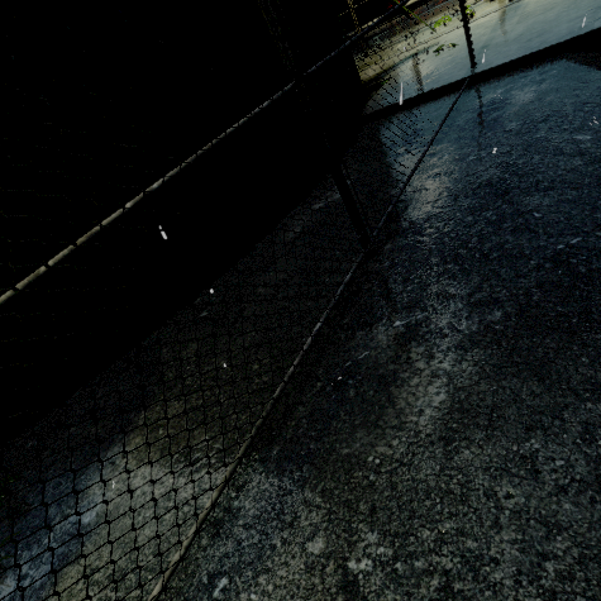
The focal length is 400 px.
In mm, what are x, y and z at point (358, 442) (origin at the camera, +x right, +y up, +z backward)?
(321, -783, -2142)

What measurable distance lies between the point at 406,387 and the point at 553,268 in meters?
1.28

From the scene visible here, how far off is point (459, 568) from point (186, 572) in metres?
1.37

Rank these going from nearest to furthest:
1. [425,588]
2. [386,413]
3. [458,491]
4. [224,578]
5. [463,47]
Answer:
[425,588] < [458,491] < [224,578] < [386,413] < [463,47]

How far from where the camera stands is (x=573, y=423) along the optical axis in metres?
1.76

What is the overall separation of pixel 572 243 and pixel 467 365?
128 centimetres

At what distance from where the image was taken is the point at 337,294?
3.24 meters

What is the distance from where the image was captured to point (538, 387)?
6.40 ft

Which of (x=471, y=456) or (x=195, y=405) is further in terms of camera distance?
(x=195, y=405)

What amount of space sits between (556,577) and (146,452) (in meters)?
2.61

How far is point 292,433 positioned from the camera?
2421 mm

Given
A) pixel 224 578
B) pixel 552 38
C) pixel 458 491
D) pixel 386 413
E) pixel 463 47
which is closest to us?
pixel 458 491

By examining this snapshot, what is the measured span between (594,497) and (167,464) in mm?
2447

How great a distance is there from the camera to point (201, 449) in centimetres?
269

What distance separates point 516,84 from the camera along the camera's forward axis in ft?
18.4

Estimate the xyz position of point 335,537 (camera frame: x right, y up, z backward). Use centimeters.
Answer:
(17, -110, -178)

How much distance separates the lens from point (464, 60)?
7423 mm

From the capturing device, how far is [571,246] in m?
2.69

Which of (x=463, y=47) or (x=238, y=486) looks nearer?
(x=238, y=486)

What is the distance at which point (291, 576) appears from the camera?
68.1 inches

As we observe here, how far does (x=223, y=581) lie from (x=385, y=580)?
0.82m

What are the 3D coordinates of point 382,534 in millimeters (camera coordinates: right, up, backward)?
(365, -1041, -1688)

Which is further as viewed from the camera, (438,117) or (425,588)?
(438,117)
